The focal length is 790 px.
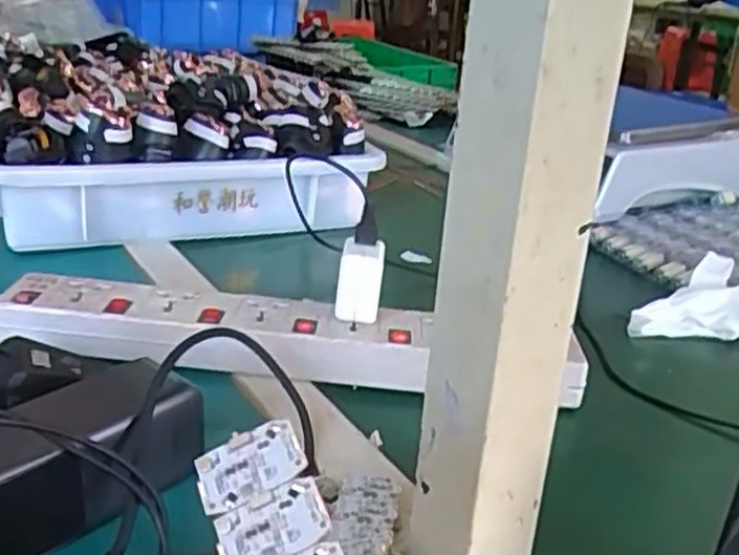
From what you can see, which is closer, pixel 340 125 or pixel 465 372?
pixel 465 372

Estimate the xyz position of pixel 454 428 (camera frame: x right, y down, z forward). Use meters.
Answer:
(0.034, 0.060, 0.315)

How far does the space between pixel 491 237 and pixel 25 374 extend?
0.881ft

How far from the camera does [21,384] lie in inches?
16.18

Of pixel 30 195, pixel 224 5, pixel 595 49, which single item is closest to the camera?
pixel 595 49

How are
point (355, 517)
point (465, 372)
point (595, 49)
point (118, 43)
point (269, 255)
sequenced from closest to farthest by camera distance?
point (595, 49)
point (465, 372)
point (355, 517)
point (269, 255)
point (118, 43)

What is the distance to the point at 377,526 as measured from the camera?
0.376m

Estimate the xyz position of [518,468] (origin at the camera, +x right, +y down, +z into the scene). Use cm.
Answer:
(6.1, 7.8, 32.2)

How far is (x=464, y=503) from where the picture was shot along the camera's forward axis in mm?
321

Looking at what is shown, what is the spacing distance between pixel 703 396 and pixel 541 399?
1.127 ft

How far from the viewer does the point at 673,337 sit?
0.627 meters

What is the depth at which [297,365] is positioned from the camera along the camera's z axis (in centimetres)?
51.9

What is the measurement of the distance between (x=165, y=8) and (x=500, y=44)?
1.853 meters

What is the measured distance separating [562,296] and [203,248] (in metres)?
0.529

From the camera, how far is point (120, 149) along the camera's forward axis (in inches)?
26.92

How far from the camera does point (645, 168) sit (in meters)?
0.836

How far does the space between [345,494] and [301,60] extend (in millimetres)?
1228

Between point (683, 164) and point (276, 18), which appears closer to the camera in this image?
point (683, 164)

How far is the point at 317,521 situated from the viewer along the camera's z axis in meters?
0.201

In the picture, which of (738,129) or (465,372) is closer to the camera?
(465,372)

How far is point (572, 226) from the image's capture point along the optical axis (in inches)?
11.19

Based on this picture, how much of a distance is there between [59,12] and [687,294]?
1.890 m

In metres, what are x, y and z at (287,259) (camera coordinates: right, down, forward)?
(-0.083, -0.018, 0.795)
